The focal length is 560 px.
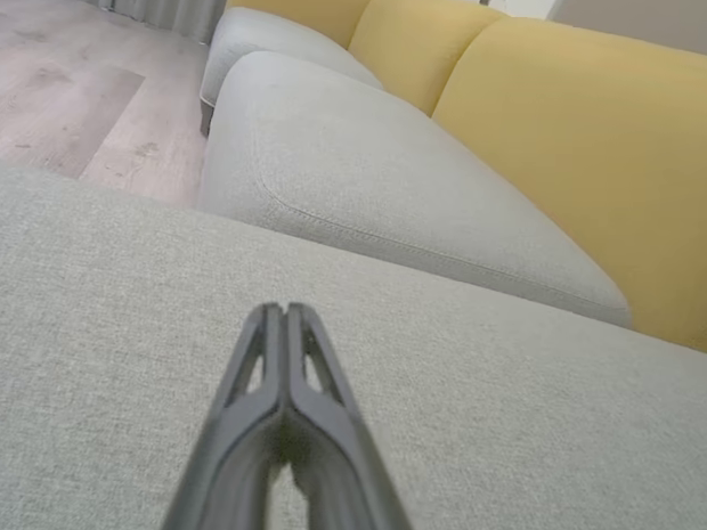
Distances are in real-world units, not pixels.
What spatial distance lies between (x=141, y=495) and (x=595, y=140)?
102.9 centimetres

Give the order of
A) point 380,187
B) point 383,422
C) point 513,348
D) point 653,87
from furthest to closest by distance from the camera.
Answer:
1. point 653,87
2. point 380,187
3. point 513,348
4. point 383,422

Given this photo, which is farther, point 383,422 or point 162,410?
point 383,422

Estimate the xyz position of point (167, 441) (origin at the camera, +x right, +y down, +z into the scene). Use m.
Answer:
(-0.070, 0.067, 0.201)

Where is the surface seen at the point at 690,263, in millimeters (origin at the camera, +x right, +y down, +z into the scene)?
(448, -1, 799)

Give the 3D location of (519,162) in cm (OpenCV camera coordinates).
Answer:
(34.1, -21.4, 121.6)

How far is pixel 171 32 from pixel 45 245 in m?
3.300

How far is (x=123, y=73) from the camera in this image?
80.66 inches

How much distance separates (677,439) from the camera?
14.54 inches

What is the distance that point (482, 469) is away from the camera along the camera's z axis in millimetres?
263

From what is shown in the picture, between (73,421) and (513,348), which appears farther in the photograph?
(513,348)

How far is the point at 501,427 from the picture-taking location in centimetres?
29.6

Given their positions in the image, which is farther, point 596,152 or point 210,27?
point 210,27

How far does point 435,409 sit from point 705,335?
2.116 ft

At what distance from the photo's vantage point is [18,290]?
238 millimetres

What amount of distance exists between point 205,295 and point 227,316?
19 millimetres

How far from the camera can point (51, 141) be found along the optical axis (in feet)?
4.201

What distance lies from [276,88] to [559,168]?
0.550 meters

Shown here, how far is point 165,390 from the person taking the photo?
0.725ft

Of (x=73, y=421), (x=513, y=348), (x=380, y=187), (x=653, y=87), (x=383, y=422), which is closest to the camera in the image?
(x=73, y=421)

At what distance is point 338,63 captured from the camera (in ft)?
6.121

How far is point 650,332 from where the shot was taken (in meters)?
0.821

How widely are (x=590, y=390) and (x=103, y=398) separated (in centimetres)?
30.6
